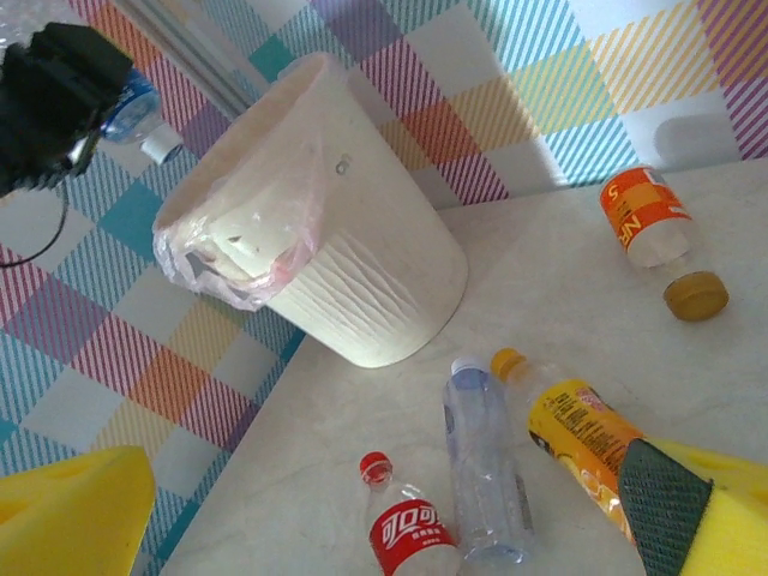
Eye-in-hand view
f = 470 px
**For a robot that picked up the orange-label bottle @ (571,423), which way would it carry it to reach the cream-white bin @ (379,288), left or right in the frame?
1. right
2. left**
2

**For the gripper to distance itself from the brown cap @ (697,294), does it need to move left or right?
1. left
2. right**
1

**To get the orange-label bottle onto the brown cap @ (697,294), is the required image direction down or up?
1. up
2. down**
1

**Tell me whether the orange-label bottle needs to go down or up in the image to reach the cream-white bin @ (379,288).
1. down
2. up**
2

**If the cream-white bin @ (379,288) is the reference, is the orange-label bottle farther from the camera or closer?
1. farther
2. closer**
2

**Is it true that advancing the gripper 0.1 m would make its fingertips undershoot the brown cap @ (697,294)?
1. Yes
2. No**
1

